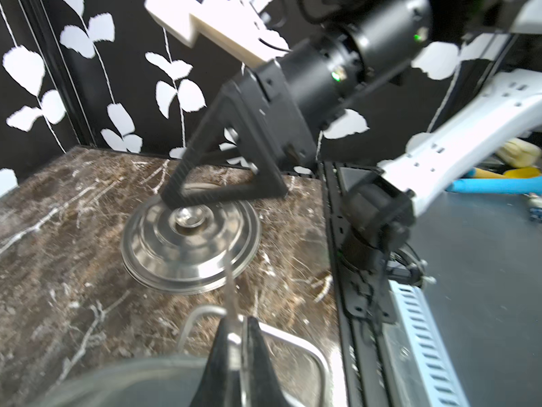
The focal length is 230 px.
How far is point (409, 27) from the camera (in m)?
0.136
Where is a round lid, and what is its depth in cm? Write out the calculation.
Pixel: (181, 245)
Endpoints: (121, 241), (256, 250)
Size in pixels = √((256 - 121)² + (250 - 241)²) = 135 px
Physical size ≈ 24.8 cm
Depth = focal length · physical size / size in pixels = 230 · 24.8 / 135 = 42.3 cm
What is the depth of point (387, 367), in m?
0.284
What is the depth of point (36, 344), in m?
0.293
